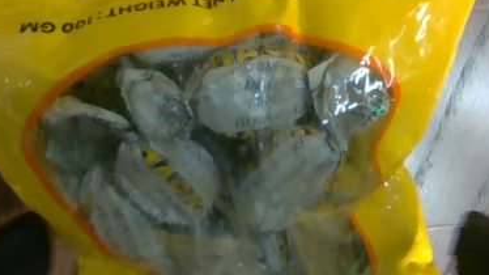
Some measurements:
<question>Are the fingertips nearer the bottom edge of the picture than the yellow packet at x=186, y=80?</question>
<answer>yes</answer>
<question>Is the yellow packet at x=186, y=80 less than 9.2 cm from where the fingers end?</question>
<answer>yes</answer>
